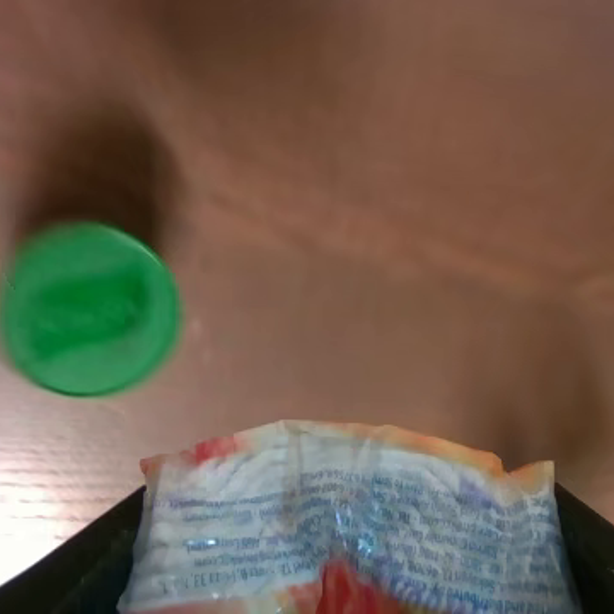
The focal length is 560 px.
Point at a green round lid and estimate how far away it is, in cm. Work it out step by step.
Location: (91, 297)
Opposite edges: (89, 224), (89, 394)
Span in pixels = 394 - 224 = 170 px
Actual span ≈ 6.4 cm
Distance from the camera = focal length × actual span / span in pixels = 560 × 6.4 / 170 = 21.1 cm
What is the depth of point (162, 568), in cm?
7.0
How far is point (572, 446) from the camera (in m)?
0.47
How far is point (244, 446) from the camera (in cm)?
7.8
